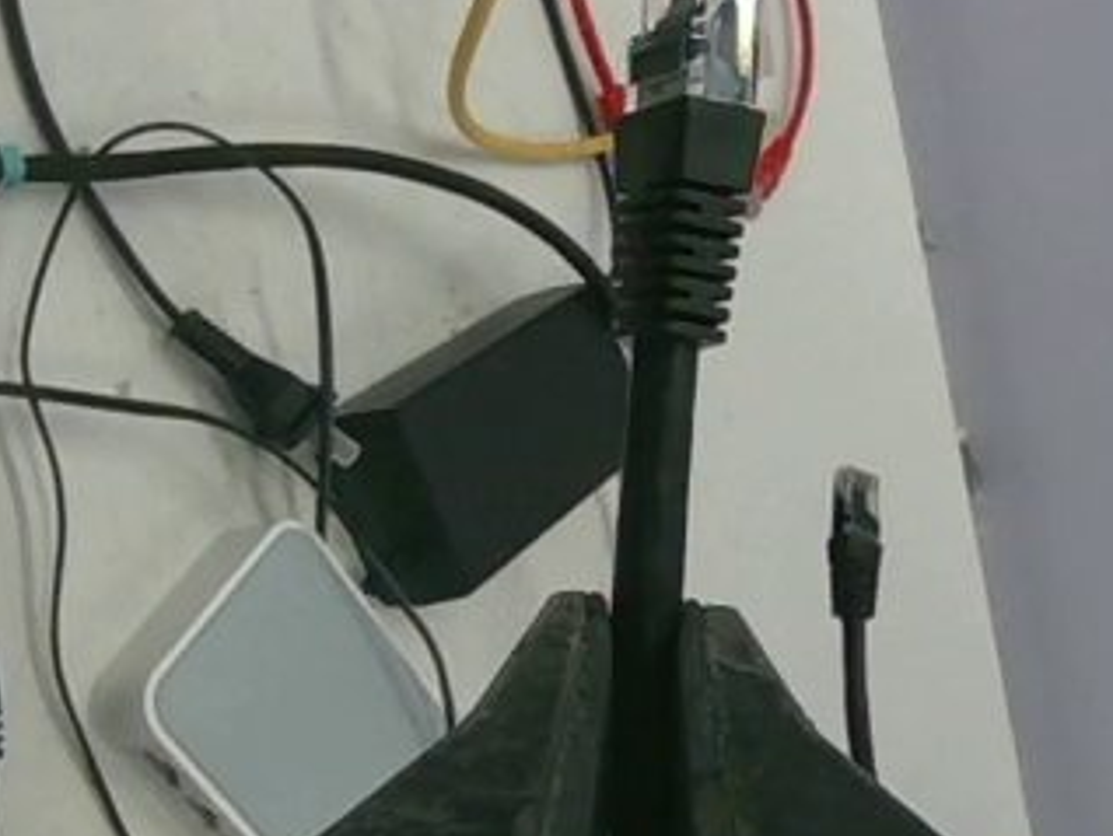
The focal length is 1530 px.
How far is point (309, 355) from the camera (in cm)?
42.9
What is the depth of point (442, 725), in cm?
42.2
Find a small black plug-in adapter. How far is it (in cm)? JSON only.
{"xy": [488, 428], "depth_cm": 42.9}
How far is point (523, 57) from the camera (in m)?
0.529
